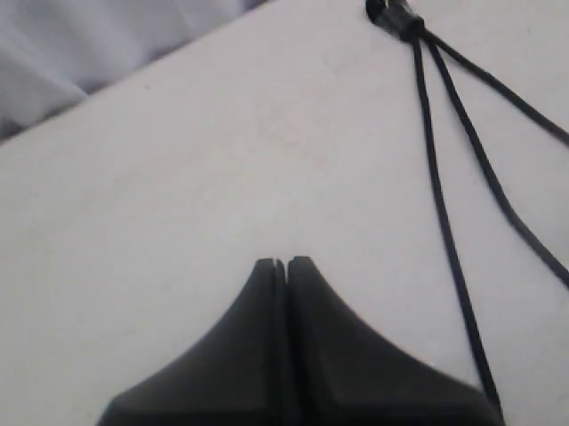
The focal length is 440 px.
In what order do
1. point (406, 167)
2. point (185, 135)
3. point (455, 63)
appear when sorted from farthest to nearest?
point (185, 135) > point (455, 63) > point (406, 167)

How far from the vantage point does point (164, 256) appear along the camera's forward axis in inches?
14.55

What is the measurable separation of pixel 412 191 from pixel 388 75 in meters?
0.12

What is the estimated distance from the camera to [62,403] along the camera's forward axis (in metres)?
0.34

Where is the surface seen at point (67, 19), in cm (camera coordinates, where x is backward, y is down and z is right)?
(-40.9, -16.0, -19.9)

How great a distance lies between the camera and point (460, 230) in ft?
1.06

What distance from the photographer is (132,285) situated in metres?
0.36

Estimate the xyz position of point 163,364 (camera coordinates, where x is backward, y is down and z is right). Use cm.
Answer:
(-33.2, 12.9, -9.0)

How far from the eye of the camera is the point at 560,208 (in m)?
0.31

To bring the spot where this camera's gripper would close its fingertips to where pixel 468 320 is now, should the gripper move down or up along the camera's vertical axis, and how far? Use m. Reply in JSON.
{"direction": "down", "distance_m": 0.054}

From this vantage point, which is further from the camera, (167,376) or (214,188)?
(214,188)

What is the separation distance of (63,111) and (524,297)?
46.0 cm

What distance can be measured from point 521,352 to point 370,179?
15.8 cm

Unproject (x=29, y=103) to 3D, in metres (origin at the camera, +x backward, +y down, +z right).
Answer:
(-0.453, -0.092, -0.259)

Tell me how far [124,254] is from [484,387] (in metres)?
0.29

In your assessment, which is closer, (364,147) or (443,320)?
(443,320)

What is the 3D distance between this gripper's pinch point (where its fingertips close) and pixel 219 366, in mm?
55

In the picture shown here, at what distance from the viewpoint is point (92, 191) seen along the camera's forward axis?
415 mm

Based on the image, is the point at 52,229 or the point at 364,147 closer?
the point at 364,147

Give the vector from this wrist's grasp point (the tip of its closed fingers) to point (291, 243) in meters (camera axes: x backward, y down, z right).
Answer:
(-0.229, 0.008, 0.005)

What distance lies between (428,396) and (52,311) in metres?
0.39

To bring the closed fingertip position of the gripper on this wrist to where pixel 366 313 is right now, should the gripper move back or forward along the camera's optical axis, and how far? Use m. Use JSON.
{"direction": "forward", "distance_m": 0.194}

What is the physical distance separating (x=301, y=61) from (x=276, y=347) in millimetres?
384

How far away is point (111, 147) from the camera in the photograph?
1.420 feet

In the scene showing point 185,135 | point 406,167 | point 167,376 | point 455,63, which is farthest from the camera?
point 185,135

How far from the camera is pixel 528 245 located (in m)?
0.31

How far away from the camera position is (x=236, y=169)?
0.39 m
